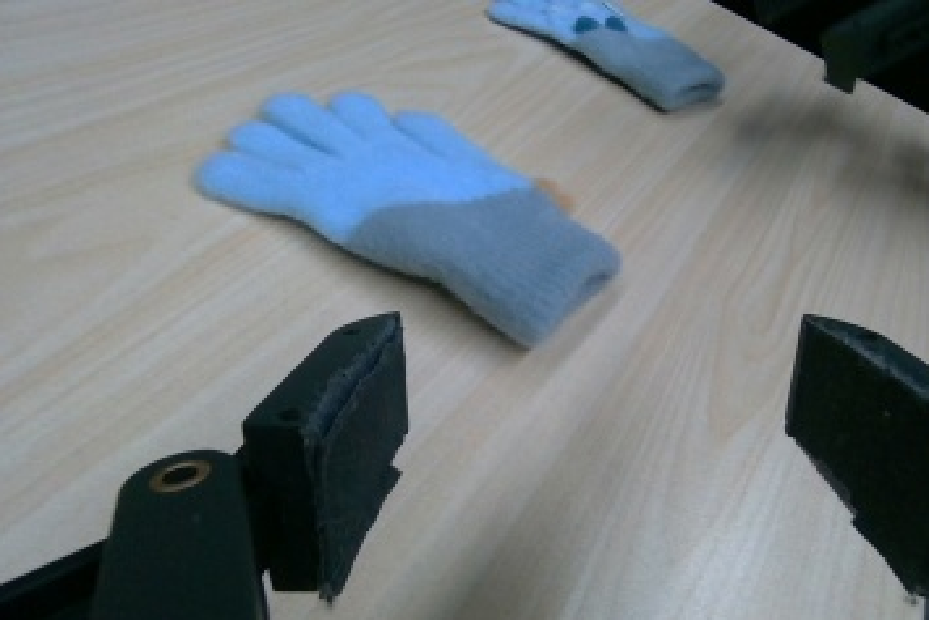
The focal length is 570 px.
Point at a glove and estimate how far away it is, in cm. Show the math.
Pixel: (375, 176)
Endpoints: (249, 122), (600, 287)
Span in pixels = √((600 - 249)² + (287 - 122)²) = 388 px
Actual span ≈ 13.3 cm
Depth = focal length · actual span / span in pixels = 570 · 13.3 / 388 = 19.5 cm
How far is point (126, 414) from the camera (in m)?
0.130
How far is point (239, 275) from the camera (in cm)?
16.2
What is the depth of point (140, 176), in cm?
17.4
